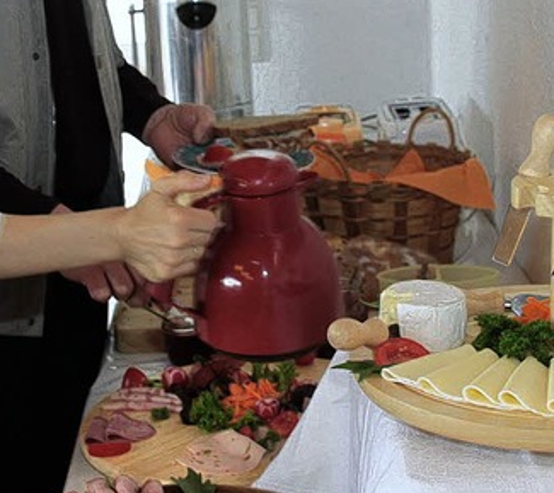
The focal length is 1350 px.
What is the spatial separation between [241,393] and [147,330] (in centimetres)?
27

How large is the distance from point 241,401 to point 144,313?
344mm

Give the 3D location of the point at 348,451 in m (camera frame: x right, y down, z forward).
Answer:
(0.06, 0.17, 1.12)

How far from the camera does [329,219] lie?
5.94 ft

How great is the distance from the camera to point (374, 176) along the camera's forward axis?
5.96 feet

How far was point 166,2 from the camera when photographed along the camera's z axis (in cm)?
262

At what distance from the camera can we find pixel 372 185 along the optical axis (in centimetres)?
177

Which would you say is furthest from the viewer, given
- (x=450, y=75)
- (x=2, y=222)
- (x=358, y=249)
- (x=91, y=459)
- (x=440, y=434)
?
(x=450, y=75)

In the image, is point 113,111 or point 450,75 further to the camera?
point 450,75

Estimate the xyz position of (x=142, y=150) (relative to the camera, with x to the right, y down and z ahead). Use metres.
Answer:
(-0.64, -0.45, 6.36)

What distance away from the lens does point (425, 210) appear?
1.76 meters

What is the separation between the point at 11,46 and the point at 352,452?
0.74 m

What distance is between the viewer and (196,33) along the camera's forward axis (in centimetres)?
263

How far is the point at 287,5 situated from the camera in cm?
289

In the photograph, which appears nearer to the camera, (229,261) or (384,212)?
(229,261)

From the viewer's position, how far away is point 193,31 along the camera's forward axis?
2.62 meters

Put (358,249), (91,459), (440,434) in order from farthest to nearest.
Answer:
1. (358,249)
2. (91,459)
3. (440,434)

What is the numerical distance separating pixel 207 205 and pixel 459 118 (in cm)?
138

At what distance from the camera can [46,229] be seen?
3.67ft

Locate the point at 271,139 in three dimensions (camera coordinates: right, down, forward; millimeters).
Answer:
(-8, -173, 2166)

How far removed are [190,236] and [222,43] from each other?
1.55 metres

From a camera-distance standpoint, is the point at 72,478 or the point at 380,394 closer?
the point at 380,394

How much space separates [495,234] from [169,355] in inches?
23.7
